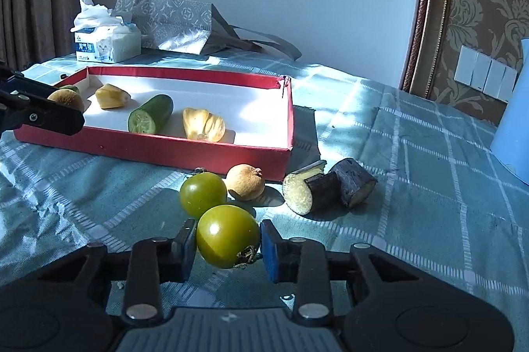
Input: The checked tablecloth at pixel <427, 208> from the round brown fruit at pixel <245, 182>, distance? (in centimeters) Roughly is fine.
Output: Around 18 cm, point to point.
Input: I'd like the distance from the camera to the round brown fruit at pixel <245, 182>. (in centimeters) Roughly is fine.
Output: Estimated at 22 cm.
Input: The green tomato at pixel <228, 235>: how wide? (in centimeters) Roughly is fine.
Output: 3 cm wide.
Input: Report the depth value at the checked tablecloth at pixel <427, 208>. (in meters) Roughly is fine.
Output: I'd estimate 0.23 m.
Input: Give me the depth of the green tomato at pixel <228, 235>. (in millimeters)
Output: 123 mm from the camera.
